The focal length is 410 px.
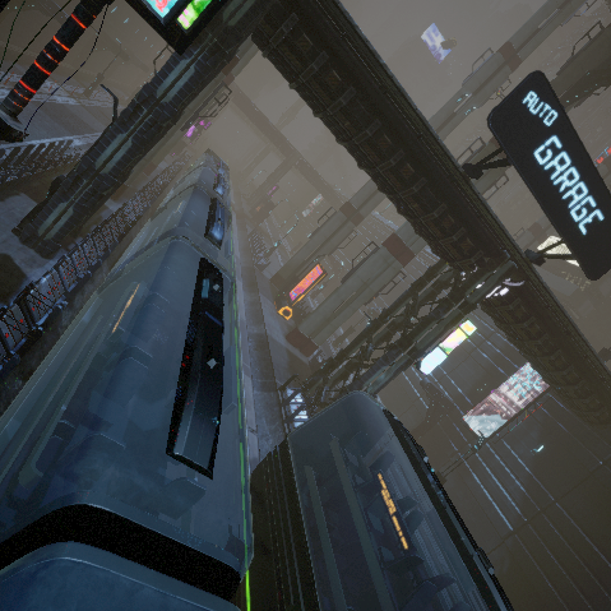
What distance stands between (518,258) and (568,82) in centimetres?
1531

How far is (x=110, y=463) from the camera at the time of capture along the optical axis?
493cm

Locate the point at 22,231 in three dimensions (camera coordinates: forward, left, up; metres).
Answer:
(13.48, 9.37, 2.48)

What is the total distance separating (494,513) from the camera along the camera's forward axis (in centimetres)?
2417

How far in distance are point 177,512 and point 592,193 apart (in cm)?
1513

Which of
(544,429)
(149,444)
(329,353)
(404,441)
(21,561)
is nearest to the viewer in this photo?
(21,561)

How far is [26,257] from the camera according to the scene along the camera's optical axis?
13.1 meters

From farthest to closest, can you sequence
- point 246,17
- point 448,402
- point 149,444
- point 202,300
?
point 448,402 → point 246,17 → point 202,300 → point 149,444

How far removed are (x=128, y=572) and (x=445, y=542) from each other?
888cm

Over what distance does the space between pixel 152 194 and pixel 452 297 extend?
1924 centimetres

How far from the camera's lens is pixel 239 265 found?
35.0 metres

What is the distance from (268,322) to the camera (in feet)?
92.4

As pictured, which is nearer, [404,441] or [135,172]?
[404,441]

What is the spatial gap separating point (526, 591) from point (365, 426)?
638 inches

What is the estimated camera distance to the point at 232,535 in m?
12.9

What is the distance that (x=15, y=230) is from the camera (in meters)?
13.4

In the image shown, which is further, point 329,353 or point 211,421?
point 329,353

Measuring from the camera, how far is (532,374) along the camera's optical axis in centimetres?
2768

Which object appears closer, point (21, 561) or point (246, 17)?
point (21, 561)

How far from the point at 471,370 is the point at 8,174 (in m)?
30.7

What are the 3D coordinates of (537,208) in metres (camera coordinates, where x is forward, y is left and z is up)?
(68.91, -39.65, 16.68)

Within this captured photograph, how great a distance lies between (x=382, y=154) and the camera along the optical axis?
14208 mm

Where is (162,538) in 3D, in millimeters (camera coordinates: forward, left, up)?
(3708, 1266, -2061)
